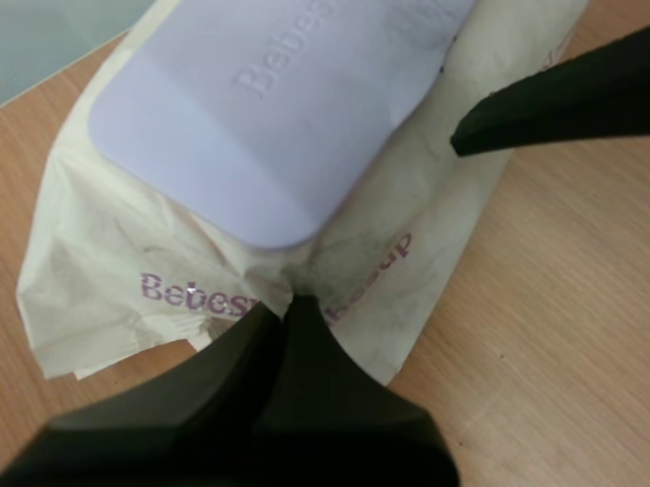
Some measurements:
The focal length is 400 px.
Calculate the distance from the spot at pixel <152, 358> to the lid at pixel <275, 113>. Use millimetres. 106 mm
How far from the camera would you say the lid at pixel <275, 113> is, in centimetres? 10.0 cm
